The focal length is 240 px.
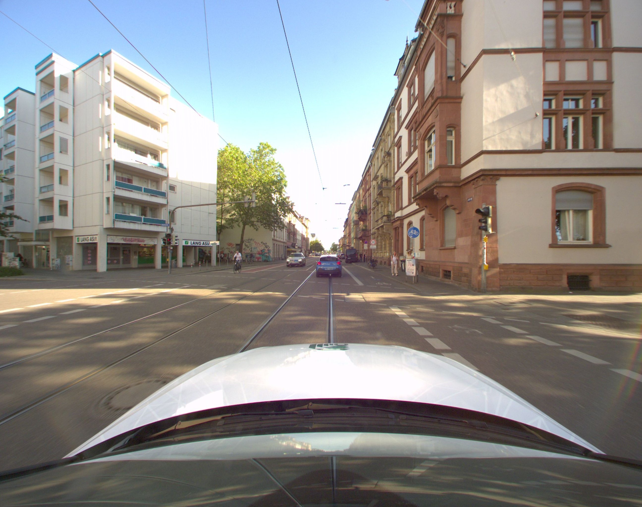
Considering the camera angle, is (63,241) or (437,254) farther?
(63,241)

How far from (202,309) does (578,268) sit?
13.8m

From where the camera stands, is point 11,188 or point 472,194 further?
point 11,188

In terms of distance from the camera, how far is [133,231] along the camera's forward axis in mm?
22651

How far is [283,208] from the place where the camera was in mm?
39699

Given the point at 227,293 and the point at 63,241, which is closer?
the point at 227,293

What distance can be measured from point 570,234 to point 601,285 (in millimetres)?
2204

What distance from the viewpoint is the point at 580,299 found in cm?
806

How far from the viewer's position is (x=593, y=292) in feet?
30.3

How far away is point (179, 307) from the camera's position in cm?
692

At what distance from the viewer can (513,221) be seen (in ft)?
32.1

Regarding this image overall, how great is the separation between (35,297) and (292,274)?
11912 millimetres

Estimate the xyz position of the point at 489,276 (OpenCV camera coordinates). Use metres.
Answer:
(6.57, 0.98, 9.60)

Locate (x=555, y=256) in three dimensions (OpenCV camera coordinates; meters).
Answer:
(9.28, 0.18, 9.71)

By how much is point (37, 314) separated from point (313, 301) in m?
6.98

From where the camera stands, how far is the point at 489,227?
868cm

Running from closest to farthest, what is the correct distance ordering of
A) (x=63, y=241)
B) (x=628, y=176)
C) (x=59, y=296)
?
(x=59, y=296) → (x=628, y=176) → (x=63, y=241)

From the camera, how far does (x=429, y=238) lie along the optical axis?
15.0m

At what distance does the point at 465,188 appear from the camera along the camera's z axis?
11.1 metres

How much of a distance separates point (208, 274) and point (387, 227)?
17.4m

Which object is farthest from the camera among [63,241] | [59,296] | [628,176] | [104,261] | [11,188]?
[11,188]

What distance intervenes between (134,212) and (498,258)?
28.9 m

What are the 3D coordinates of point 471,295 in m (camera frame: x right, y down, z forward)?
(5.34, 1.58, 8.79)
